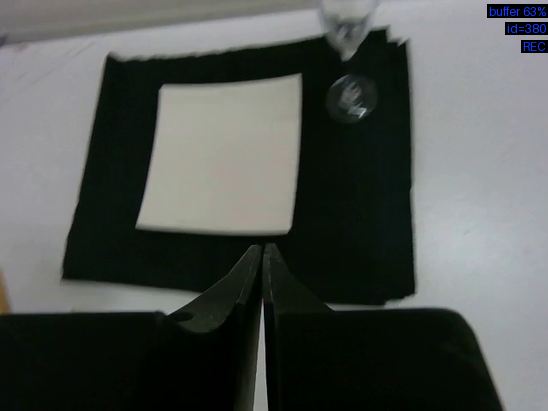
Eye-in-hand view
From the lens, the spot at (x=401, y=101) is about 42 cm away.
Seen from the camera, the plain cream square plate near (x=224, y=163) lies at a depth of 46 cm.
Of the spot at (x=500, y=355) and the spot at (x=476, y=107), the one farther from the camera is the spot at (x=476, y=107).
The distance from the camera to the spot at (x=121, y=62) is 54 cm.
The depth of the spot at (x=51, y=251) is 50 cm.
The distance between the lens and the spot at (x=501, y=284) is 36 cm.
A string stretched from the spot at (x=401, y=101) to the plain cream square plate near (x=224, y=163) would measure 24 cm.
